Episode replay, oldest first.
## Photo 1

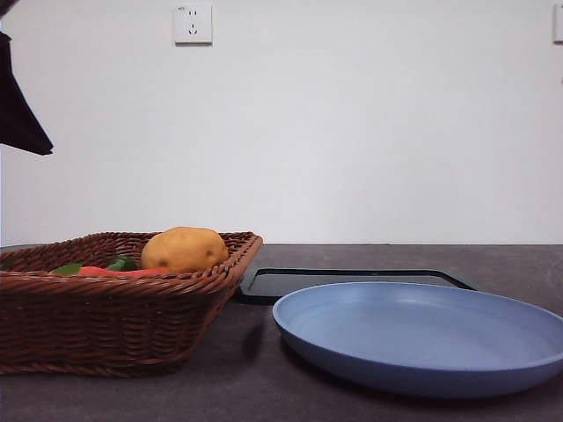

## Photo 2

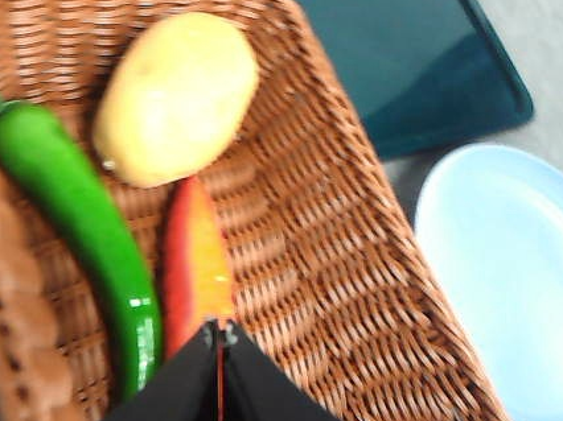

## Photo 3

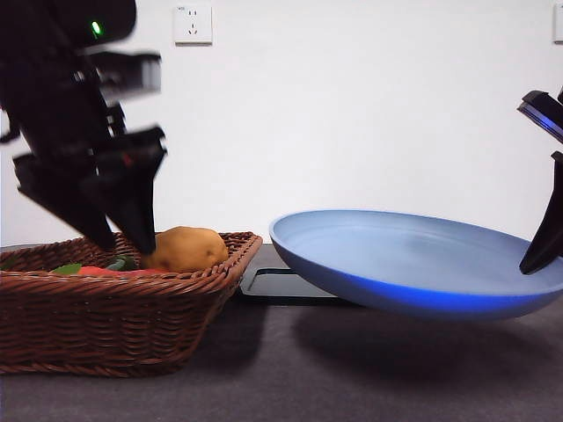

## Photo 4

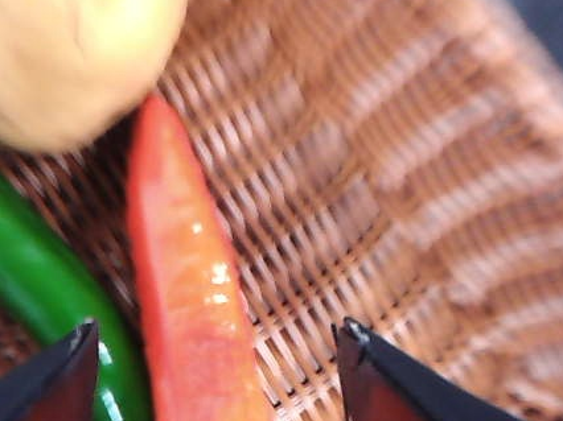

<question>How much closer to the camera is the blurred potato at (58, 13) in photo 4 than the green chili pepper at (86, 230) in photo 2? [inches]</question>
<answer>3.8 inches</answer>
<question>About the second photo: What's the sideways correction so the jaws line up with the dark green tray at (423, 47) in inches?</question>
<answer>right: 5.9 inches</answer>
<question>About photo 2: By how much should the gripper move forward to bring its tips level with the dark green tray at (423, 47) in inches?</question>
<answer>~13.6 inches</answer>
